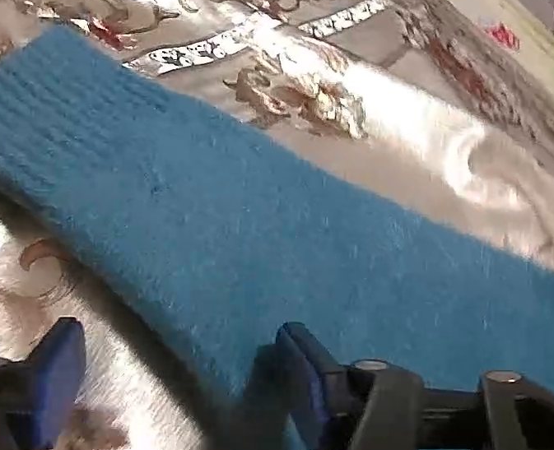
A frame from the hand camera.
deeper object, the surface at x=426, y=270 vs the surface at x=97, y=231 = the surface at x=426, y=270
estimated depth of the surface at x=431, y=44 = 53.5 centimetres
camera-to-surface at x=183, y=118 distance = 21.6 centimetres
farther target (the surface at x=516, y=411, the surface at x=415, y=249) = the surface at x=415, y=249
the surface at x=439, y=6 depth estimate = 69.5 centimetres
